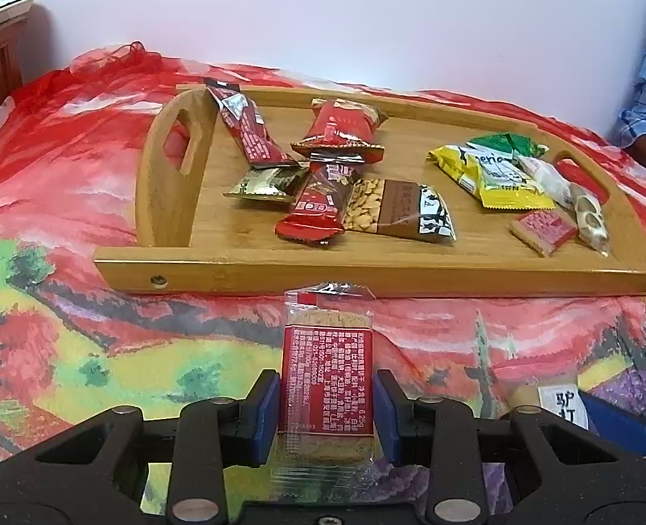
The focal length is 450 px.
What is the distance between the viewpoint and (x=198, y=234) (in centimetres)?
24.4

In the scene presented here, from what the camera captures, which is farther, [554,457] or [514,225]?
[514,225]

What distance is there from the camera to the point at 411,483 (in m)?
0.160

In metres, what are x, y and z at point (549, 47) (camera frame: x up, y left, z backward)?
(0.337, -0.351, -0.573)

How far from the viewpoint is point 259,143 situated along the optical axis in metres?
0.302

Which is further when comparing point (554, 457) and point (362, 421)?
point (362, 421)

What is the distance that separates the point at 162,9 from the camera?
51.6 cm

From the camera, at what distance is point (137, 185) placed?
0.229 meters

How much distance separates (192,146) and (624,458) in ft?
1.024

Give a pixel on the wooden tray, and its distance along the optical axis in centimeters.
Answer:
(392, 273), 22.1 centimeters

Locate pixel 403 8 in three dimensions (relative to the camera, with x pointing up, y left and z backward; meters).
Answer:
(0.353, -0.110, -0.541)

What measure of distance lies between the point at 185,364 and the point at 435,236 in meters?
0.158

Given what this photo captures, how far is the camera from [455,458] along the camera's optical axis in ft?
0.244

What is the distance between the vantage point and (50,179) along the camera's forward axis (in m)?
0.295

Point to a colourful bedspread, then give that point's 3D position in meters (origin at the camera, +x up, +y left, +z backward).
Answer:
(33,345), at (-0.040, 0.144, -0.186)

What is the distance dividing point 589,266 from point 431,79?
461 millimetres

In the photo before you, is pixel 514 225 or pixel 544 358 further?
pixel 514 225

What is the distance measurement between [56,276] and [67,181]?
10.7 centimetres

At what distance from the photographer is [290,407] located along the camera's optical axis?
143 mm
